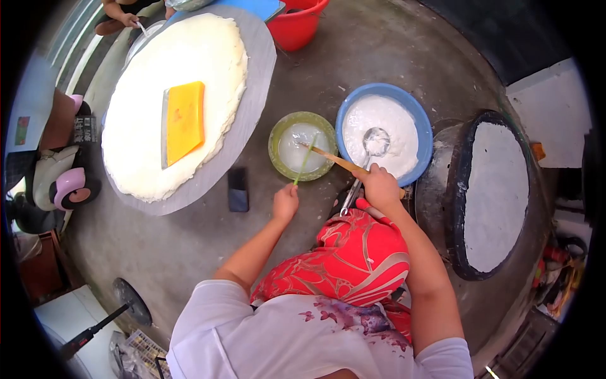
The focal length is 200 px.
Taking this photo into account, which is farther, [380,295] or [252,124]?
[252,124]

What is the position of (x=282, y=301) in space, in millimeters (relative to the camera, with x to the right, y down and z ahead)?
(-29, 183, 250)

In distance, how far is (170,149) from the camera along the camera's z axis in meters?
0.34

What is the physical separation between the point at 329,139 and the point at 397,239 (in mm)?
447

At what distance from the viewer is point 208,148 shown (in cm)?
33.3

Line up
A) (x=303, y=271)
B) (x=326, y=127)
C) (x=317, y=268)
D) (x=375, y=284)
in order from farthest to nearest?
(x=326, y=127) → (x=303, y=271) → (x=317, y=268) → (x=375, y=284)

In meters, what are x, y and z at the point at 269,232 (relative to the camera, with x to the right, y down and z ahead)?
(-0.074, 0.122, 0.428)

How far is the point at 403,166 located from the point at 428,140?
13.3 centimetres

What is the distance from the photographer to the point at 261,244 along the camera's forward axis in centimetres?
40.1

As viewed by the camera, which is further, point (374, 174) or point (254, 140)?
point (254, 140)

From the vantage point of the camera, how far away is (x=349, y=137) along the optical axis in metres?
0.62

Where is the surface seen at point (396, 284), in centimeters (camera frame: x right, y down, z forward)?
(14.3, 15.9, 23.6)

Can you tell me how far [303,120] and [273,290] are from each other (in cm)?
51.9

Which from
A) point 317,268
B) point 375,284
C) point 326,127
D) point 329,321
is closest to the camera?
point 329,321

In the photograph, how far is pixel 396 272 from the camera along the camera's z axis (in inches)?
9.08

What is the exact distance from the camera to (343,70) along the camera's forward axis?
2.267ft

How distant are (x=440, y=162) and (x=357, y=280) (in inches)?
19.42

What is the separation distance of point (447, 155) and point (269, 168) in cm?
60.5

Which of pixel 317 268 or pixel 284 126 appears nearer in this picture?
pixel 317 268

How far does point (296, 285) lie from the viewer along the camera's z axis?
0.34 metres

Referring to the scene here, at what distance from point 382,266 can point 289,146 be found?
516mm

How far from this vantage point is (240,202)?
2.265 ft

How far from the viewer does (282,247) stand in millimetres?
671
